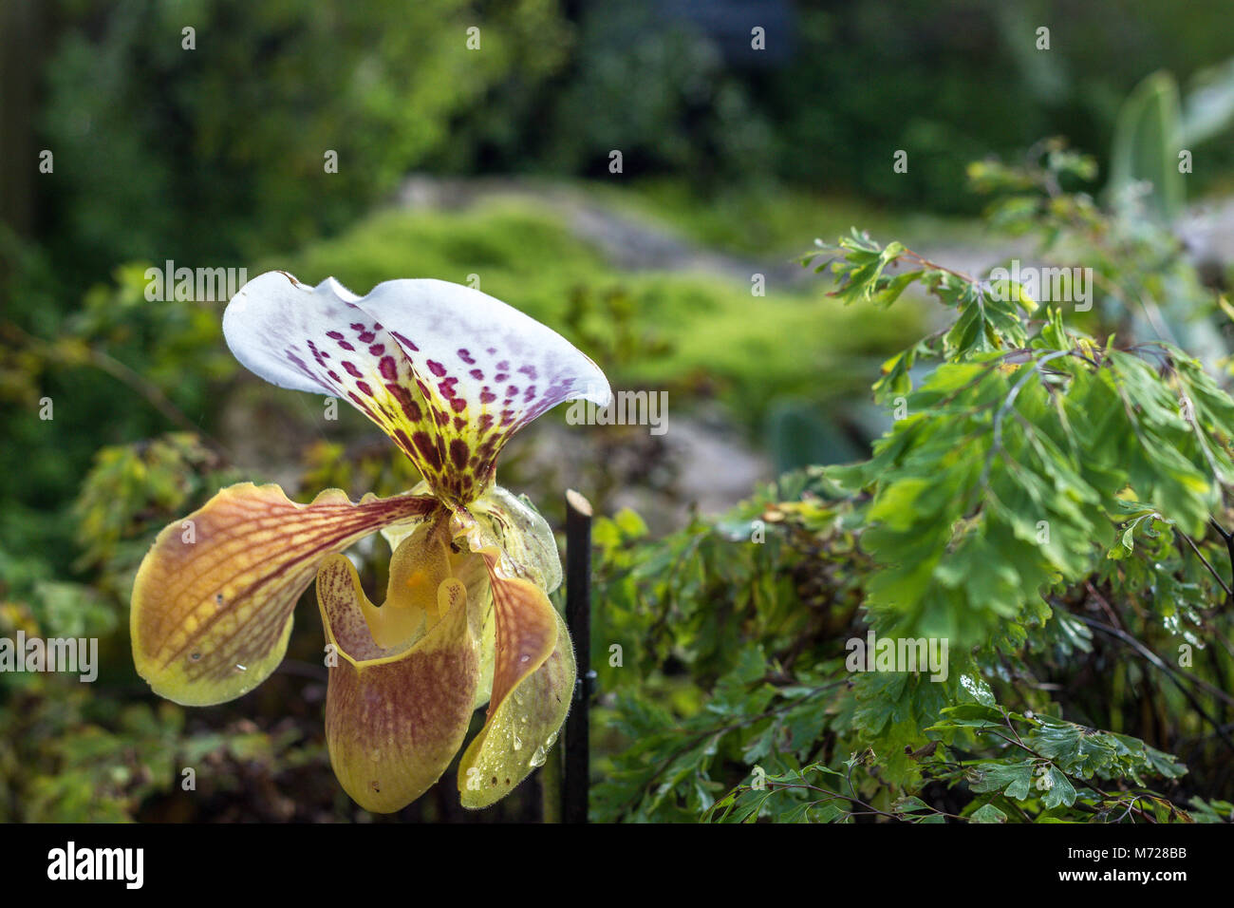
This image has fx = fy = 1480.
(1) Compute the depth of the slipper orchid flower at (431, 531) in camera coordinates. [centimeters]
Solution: 28.5 centimeters
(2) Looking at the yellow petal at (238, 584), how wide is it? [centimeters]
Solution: 3.0 centimeters
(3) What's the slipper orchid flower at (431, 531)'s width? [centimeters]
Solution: 9.6 centimeters
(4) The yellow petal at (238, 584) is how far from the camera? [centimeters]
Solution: 27.4 centimeters
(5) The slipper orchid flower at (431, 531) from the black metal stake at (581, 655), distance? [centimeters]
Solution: 5.1 centimeters
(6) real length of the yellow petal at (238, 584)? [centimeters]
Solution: 6.1 centimeters
